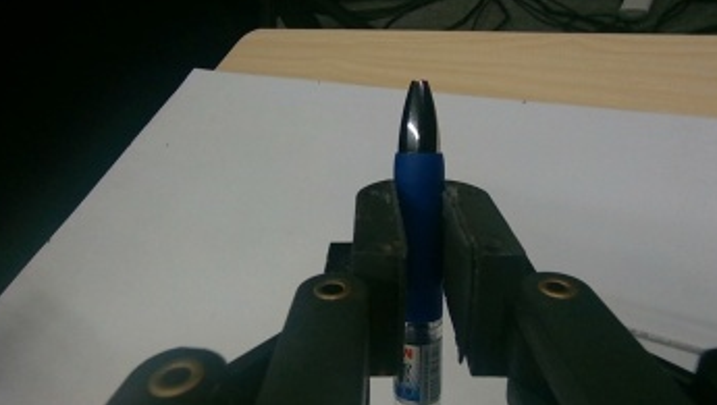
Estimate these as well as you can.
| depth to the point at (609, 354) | 2.2 inches |
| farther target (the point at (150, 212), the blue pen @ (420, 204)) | the point at (150, 212) |
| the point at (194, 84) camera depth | 20.9 inches |
